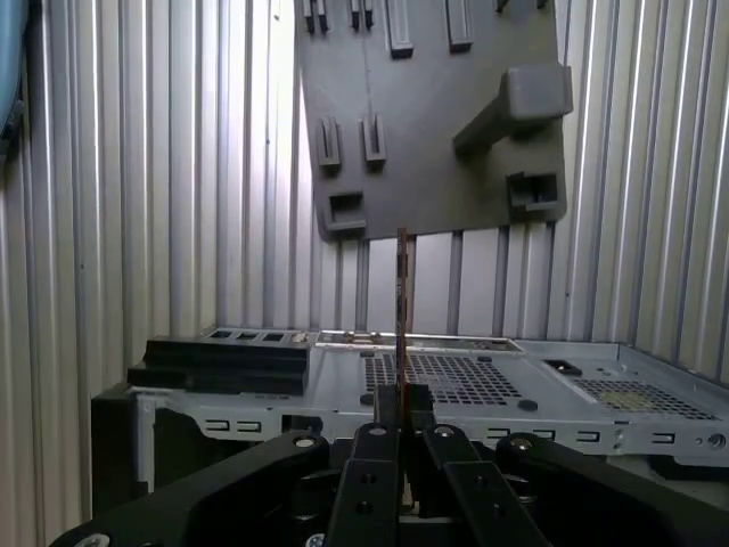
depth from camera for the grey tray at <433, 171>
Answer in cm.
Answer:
I'd say 36.3 centimetres.
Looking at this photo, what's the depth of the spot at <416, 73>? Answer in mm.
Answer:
The depth is 354 millimetres.
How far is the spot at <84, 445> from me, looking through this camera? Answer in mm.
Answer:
I'd say 385 millimetres.
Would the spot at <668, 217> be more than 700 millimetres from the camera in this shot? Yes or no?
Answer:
no
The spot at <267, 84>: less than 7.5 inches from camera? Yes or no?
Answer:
no
